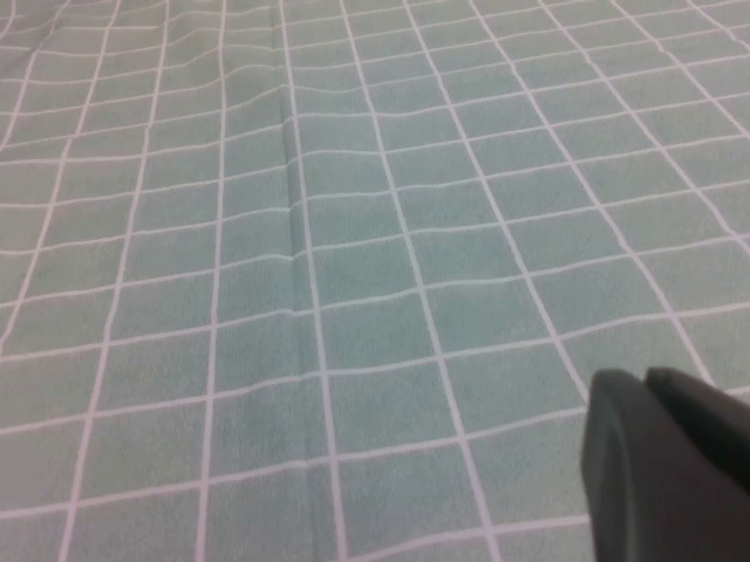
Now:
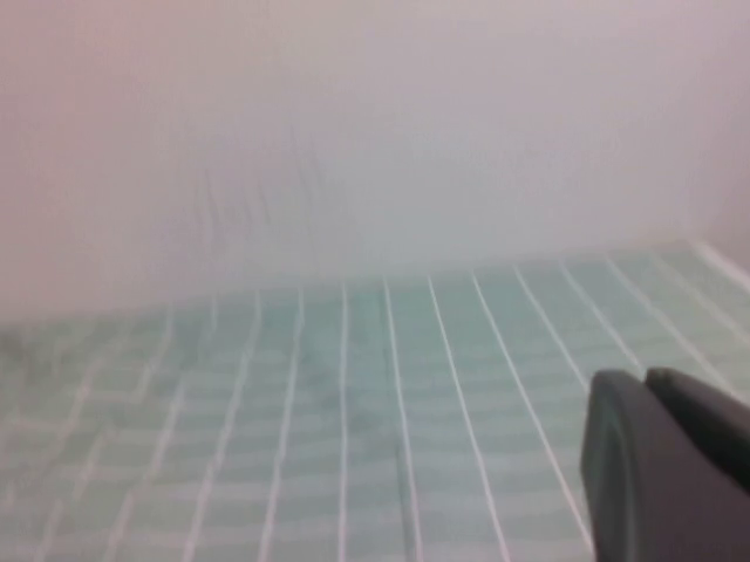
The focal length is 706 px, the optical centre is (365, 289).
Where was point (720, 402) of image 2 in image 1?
on the gripper
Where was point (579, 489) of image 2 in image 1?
[481, 152]
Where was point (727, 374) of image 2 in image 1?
[645, 26]
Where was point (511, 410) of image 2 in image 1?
[414, 78]
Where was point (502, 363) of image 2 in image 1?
[405, 29]
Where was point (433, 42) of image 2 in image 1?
out of view
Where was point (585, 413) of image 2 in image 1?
[493, 76]
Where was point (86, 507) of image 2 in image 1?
out of view
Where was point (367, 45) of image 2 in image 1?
out of view
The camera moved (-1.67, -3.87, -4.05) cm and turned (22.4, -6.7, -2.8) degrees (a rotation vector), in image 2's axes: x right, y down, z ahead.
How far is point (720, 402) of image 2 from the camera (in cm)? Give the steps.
Same point in image 1: it moves with the camera, so can't triangulate
Depth by eye ≈ 9.8 cm
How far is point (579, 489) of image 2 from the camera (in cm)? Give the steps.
Same point in image 1: (481, 152)
Lens distortion: small
Without the rotation = (481, 152) rotated by (-22.4, 6.7, 2.8) degrees = (569, 440)
Parallax in y = 440 − 489 = -49 px
Pixels from centre = 440 − 289 = 151 px
Depth = (focal length × move down − pixels from centre × move ahead) / parallax = (706 × (-3.87) − 151 × (-4.05)) / (-49) = (-2732.22 − (-611.55)) / (-49) = -2120.67 / (-49) = 43.3 cm
